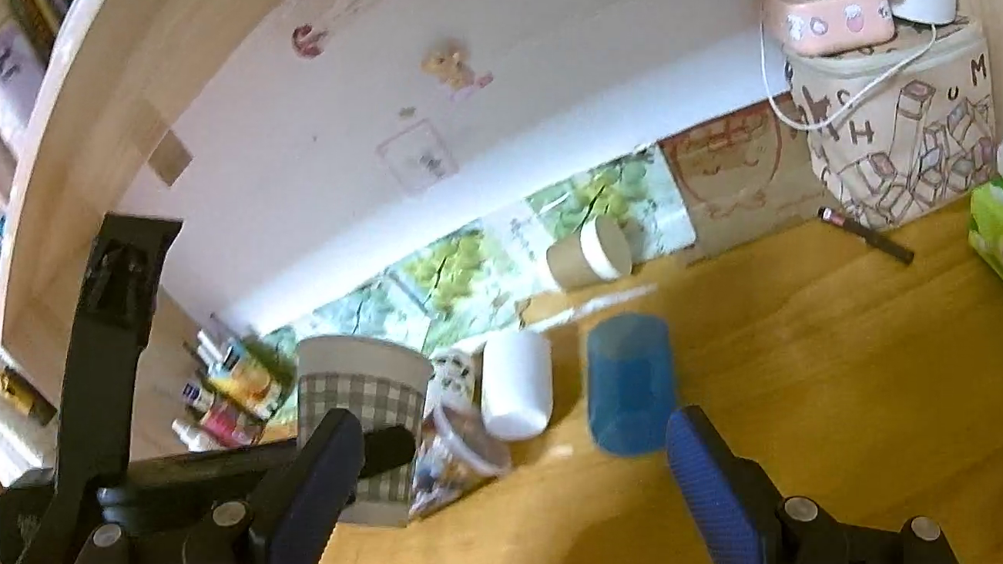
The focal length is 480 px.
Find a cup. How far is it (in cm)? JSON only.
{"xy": [596, 254], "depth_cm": 45.8}
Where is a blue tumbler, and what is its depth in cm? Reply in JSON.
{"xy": [631, 380], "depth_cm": 32.9}
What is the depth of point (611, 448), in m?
0.335
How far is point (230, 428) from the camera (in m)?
0.641
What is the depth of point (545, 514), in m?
0.341
